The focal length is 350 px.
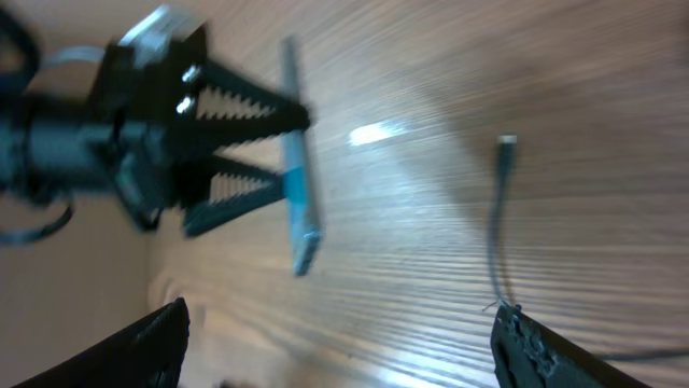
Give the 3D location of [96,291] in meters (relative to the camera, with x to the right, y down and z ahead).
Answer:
(-0.578, 0.232, 0.817)

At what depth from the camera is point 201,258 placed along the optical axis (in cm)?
66.1

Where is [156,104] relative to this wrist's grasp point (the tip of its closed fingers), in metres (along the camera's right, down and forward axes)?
(-0.079, -0.073, 0.054)

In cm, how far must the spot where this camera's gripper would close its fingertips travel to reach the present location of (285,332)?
41.8

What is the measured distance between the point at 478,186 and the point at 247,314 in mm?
412

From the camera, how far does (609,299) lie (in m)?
0.231

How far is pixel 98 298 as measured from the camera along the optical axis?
0.818m

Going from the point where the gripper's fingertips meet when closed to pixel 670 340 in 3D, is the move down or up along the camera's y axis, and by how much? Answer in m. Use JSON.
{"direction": "down", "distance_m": 0.054}

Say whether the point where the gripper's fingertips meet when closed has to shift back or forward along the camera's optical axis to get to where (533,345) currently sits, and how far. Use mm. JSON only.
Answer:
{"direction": "back", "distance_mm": 20}

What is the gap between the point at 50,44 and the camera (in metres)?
0.796

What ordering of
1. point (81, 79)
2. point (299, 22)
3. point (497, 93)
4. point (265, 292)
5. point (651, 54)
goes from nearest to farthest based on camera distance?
point (651, 54), point (497, 93), point (299, 22), point (265, 292), point (81, 79)

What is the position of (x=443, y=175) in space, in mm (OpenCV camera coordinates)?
(93, -16, 319)

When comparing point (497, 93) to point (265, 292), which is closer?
point (497, 93)

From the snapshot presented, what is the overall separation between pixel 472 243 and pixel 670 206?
0.423 feet

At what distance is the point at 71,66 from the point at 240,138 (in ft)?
2.891

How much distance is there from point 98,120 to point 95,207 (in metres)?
0.839

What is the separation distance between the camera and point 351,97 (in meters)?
0.403

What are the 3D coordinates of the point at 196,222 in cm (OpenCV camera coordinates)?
(-9.3, 1.9, 22.4)

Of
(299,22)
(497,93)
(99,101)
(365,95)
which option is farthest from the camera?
(299,22)

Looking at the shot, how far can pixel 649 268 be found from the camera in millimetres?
218

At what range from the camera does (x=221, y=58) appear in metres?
0.638

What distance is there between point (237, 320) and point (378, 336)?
0.966ft

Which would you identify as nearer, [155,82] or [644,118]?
[155,82]

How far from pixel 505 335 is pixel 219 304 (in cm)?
60.0

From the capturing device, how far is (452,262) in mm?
310

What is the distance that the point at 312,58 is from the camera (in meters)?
0.454

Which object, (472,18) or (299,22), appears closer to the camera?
(472,18)
